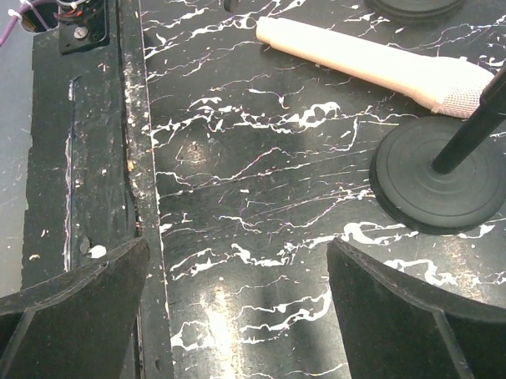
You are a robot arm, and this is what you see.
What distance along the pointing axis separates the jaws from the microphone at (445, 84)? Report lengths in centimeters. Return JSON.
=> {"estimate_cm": 17.8}
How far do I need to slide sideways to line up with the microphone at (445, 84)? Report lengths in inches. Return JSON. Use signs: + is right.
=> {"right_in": 7.1}
